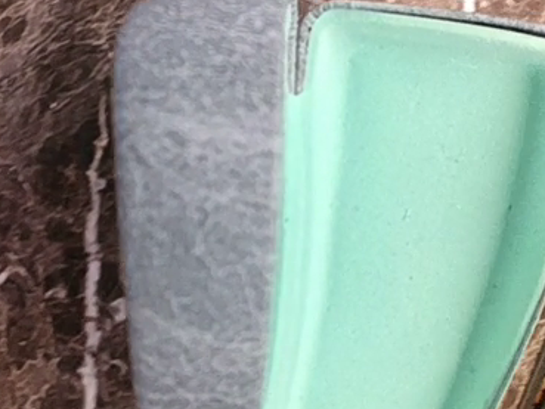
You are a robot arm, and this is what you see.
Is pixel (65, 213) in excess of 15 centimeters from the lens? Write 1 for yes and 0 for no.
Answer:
1
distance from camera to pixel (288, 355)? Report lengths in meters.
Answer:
~0.146 meters
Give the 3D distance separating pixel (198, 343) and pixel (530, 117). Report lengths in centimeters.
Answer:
~9.3 centimeters
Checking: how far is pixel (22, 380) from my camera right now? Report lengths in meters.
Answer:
~0.191 meters
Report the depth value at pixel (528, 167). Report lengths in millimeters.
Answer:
~111 millimeters
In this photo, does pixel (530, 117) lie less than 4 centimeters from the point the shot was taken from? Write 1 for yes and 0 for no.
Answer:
0
